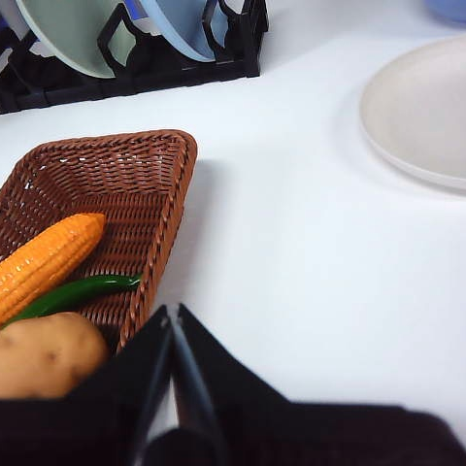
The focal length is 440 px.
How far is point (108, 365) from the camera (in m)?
0.092
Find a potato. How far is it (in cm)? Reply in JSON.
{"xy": [39, 358], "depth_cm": 28.5}
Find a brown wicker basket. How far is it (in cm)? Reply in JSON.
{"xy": [129, 177], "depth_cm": 44.3}
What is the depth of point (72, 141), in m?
0.449
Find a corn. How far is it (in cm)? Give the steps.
Location: (34, 269)
Edge pixels: (21, 247), (52, 289)
Size in the image = sqrt((52 - 21)**2 + (289 - 247)**2) = 52 px
Physical size ~ 4.4 cm
Distance = focal length * physical size / size in the image = 440 * 4.4 / 52 = 37.2 cm
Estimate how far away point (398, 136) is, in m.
0.401
